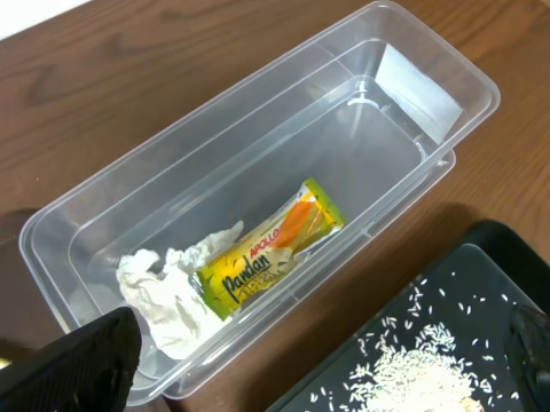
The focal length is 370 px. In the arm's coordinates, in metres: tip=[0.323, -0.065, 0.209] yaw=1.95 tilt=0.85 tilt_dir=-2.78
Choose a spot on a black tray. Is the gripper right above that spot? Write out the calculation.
Black tray: at (525, 287)
Spot straight below the gripper: (308, 362)
Offset right in the picture ~ 0.183 m
Offset up in the picture ~ 0.060 m
Picture right, in the arm's axes = (cos(yaw), sin(yaw)) = (cos(1.95), sin(1.95)) = (-0.370, 0.929)
Picture up, in the arm's axes = (-sin(yaw), cos(yaw)) = (-0.929, -0.370)
Move = offset right * picture right + offset up * picture up = 0.183 * (-0.370, 0.929) + 0.060 * (-0.929, -0.370) = (-0.123, 0.148) m
New position = tip + move = (0.323, -0.065) + (-0.123, 0.148) = (0.200, 0.083) m
Length of the move = sqrt((-0.123)**2 + 0.148**2) = 0.192 m
Lined up (within 0.02 m)? 0.192 >= 0.02, so no
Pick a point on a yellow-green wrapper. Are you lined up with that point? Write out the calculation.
Yellow-green wrapper: at (274, 258)
Spot straight below the gripper: (308, 362)
Offset right in the picture ~ -0.030 m
Offset up in the picture ~ 0.080 m
Picture right, in the arm's axes = (cos(yaw), sin(yaw)) = (cos(1.95), sin(1.95)) = (-0.370, 0.929)
Picture up, in the arm's axes = (-sin(yaw), cos(yaw)) = (-0.929, -0.370)
Move = offset right * picture right + offset up * picture up = -0.030 * (-0.370, 0.929) + 0.080 * (-0.929, -0.370) = (-0.063, -0.057) m
New position = tip + move = (0.323, -0.065) + (-0.063, -0.057) = (0.260, -0.122) m
Length of the move = sqrt((-0.063)**2 + (-0.057)**2) = 0.085 m
Lined up (within 0.02 m)? 0.085 >= 0.02, so no
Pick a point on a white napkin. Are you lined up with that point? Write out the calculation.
White napkin: at (164, 291)
Spot straight below the gripper: (308, 362)
Offset right in the picture ~ -0.109 m
Offset up in the picture ~ 0.046 m
Picture right, in the arm's axes = (cos(yaw), sin(yaw)) = (cos(1.95), sin(1.95)) = (-0.370, 0.929)
Picture up, in the arm's axes = (-sin(yaw), cos(yaw)) = (-0.929, -0.370)
Move = offset right * picture right + offset up * picture up = -0.109 * (-0.370, 0.929) + 0.046 * (-0.929, -0.370) = (-0.002, -0.118) m
New position = tip + move = (0.323, -0.065) + (-0.002, -0.118) = (0.321, -0.183) m
Length of the move = sqrt((-0.002)**2 + (-0.118)**2) = 0.118 m
Lined up (within 0.02 m)? 0.118 >= 0.02, so no
